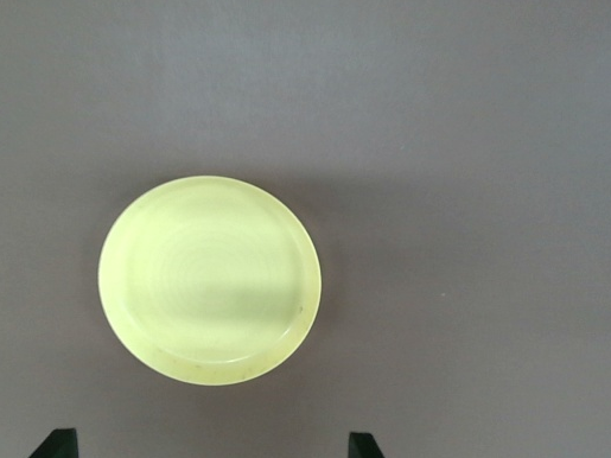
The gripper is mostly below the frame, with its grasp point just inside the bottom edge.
Straight-line range from the fingertips to the round pastel-yellow plate at [211, 272]: 24.2 cm.
